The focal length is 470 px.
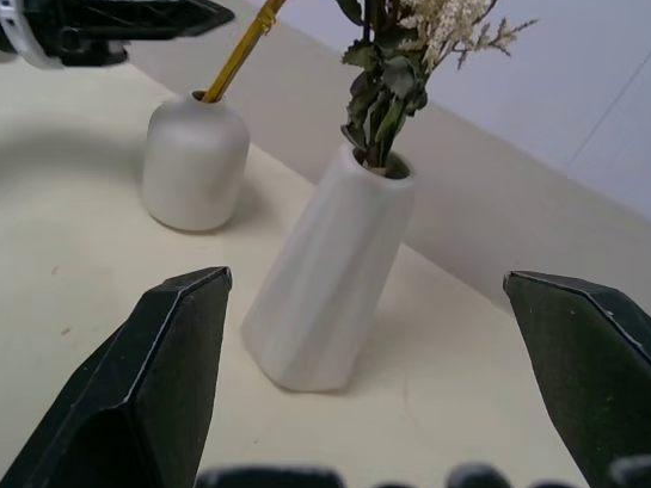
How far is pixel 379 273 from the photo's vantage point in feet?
0.849

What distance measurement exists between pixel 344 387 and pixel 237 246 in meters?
0.142

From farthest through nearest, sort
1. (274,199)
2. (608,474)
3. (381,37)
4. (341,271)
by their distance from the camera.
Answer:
(274,199) > (341,271) > (381,37) > (608,474)

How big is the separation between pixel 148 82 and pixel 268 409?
1.378 feet

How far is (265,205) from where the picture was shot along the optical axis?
43.3cm

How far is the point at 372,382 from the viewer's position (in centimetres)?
31.8

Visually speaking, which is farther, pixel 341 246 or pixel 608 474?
pixel 341 246

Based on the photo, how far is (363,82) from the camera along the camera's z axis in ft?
0.673

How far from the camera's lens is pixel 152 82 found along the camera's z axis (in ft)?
1.778

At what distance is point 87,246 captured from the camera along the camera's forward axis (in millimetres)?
330

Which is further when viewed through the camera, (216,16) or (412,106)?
(216,16)

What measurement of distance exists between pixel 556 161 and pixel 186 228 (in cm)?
58.3

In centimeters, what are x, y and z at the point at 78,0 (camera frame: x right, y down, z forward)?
(-14.2, -14.0, 26.7)

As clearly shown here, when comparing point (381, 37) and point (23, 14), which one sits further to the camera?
point (23, 14)

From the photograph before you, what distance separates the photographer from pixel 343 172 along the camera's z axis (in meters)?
0.235

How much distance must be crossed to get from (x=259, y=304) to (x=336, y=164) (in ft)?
0.339

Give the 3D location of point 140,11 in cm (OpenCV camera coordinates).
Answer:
(-10.8, -13.6, 27.2)

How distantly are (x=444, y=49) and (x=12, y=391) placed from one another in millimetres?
266

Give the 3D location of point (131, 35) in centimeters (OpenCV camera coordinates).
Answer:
(-11.6, -12.5, 28.0)

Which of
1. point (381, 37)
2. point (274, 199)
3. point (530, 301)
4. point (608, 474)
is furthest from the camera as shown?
point (274, 199)

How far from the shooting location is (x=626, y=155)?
2.154 ft

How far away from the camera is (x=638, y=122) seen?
2.080ft

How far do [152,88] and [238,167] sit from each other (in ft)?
0.811
